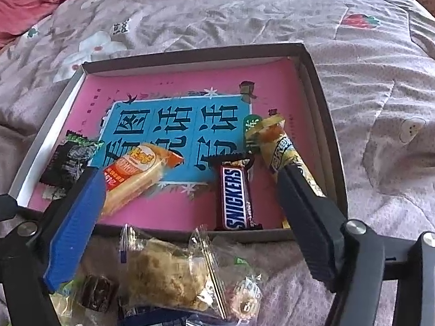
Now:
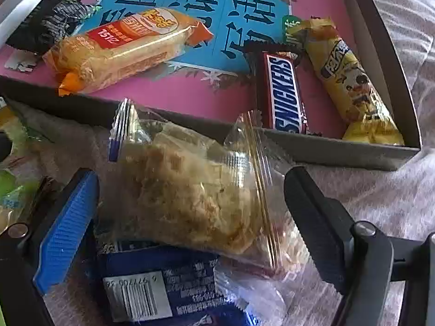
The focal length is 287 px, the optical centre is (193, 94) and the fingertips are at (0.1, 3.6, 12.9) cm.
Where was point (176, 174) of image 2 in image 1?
[156, 269]
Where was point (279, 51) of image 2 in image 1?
[233, 161]
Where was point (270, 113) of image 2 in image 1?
[222, 216]
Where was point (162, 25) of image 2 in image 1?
[144, 161]
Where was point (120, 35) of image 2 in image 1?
[116, 176]
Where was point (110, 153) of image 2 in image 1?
[121, 259]
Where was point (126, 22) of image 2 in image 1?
[119, 164]
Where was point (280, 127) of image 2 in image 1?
[230, 225]
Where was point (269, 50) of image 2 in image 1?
[226, 161]
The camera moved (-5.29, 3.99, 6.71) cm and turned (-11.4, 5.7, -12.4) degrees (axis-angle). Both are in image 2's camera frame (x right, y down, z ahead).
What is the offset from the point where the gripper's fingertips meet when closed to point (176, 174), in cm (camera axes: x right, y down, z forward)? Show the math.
Same point in image 1: (156, 269)
Lens distortion: too large to triangulate
Depth ≈ 10.1 cm
Right of the camera = (x - centre x) × depth / focal length = (176 - 193) × 10.1 / 287 = -0.6 cm
Down from the camera = (y - centre y) × depth / focal length = (174 - 94) × 10.1 / 287 = 2.8 cm
Offset = (right, down, depth) - fingertips = (-0.6, 2.8, 10.1) - (0.1, 3.6, 12.9) = (-0.7, -0.8, -2.8) cm
Between the fingers? maybe
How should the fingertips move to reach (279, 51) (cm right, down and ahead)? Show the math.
Same point in image 1: (233, 161)
Lens distortion: small
Corrected for the turn = (233, 161) rotated by (11.4, -5.7, 12.4) degrees = (195, 107)
Shift in x = 195 - 279 = -84 px
Pixels from centre = 195 - 193 = 2 px
Depth = (focal length × move right - pixels from centre × move ahead) / shift = (287 × (-5.29) - 2 × 6.71) / (-84) = (-1518.23 - 13.42) / (-84) = -1531.65 / (-84) = 18.2 cm
Right of the camera ≈ 5.7 cm
Down from the camera ≈ -2.8 cm
Offset = (right, down, depth) - fingertips = (5.7, -2.8, 18.2) - (0.1, 3.6, 12.9) = (5.6, -6.4, 5.3) cm
Between the fingers? no
